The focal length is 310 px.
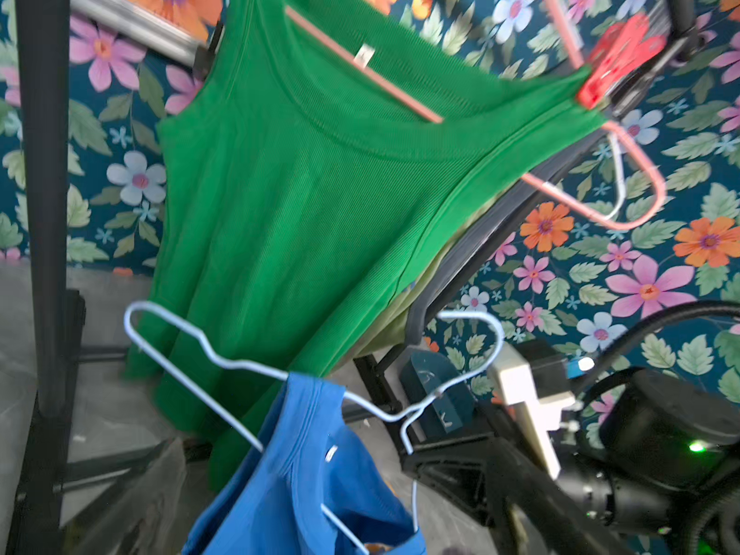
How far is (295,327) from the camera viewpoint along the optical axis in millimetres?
315

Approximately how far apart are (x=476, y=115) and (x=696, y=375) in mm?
730

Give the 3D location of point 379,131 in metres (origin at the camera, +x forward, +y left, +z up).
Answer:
(0.243, -0.006, 0.106)

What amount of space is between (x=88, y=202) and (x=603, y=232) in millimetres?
1038

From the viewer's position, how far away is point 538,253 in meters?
0.874

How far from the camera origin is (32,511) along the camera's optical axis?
0.872 feet

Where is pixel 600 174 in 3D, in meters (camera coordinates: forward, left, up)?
(0.788, -0.534, 0.226)

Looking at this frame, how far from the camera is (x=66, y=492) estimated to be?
0.308 metres

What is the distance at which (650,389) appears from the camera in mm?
239

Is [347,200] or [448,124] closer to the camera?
[448,124]

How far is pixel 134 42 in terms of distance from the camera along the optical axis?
378mm

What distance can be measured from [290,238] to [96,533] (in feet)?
0.810

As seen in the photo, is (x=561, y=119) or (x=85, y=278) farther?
(x=85, y=278)

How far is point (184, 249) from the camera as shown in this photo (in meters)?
0.334

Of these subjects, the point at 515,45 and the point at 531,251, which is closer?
the point at 515,45

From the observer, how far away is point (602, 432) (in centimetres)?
26.1

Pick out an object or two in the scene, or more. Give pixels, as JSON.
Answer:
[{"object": "light blue hanger", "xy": [207, 345]}]

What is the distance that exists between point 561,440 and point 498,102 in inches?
9.82
